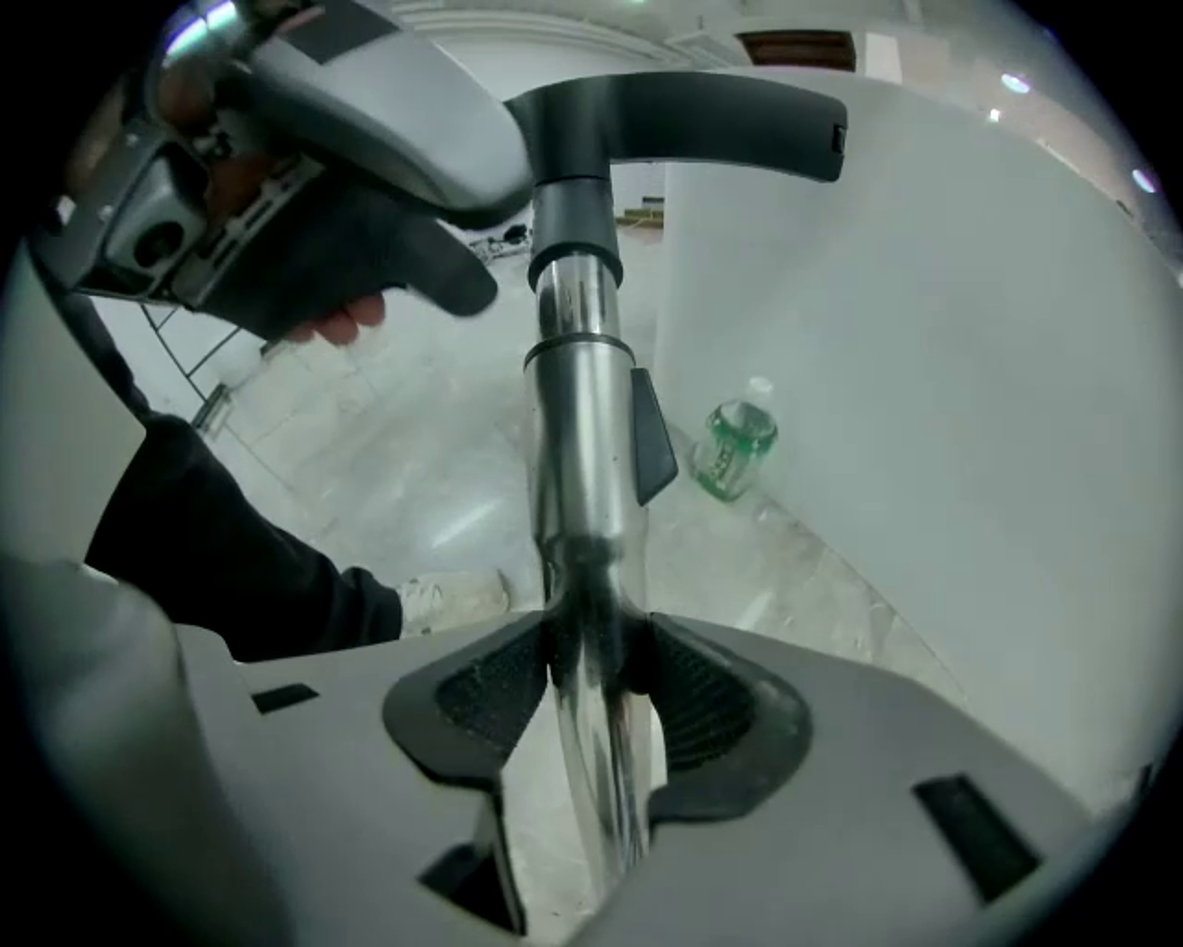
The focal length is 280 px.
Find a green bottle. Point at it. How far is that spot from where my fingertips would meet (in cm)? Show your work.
Where the fingertips would meet: pixel (581, 611), depth ≈ 10.7 cm
Green bottle: pixel (740, 448), depth ≈ 36.6 cm
Ahead = object depth − fingertip depth = 36.6 − 10.7 = 25.9 cm
Right of the fingertips ≈ 20.3 cm
Down from the fingertips ≈ -9.5 cm
Distance = √(ahead² + right² + down²) = √(25.9² + 20.3² + (-9.5)²) = 34.3 cm
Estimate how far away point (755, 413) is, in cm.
36.2
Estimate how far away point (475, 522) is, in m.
0.467
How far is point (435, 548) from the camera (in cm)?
43.8
